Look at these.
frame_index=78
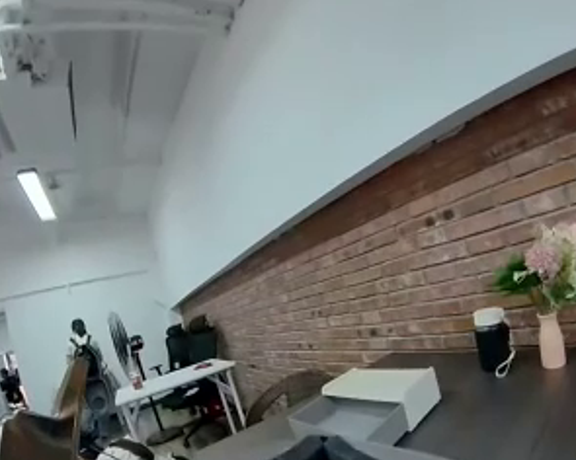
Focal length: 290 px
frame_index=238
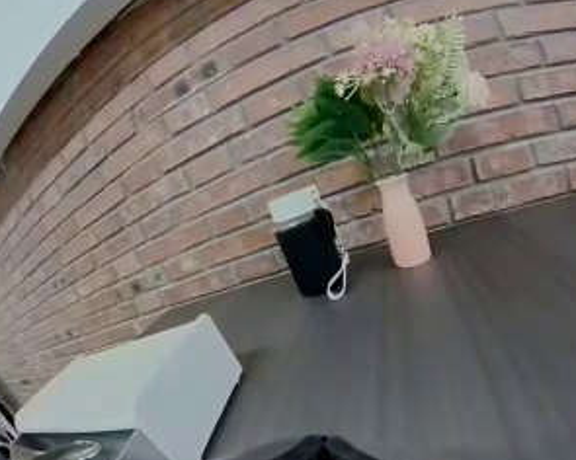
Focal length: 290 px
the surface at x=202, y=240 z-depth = 2.2 ft
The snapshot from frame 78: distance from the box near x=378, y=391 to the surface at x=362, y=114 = 2.7 ft
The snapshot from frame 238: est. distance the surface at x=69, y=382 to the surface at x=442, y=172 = 2.1 ft
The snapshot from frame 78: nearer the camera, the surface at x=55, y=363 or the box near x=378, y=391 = the box near x=378, y=391
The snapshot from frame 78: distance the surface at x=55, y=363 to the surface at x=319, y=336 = 13.8 ft
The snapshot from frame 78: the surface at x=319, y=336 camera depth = 4.7 ft
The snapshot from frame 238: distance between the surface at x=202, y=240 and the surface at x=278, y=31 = 1.5 ft
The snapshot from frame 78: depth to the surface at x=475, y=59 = 2.0 ft
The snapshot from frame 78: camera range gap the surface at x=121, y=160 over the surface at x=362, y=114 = 8.0 ft
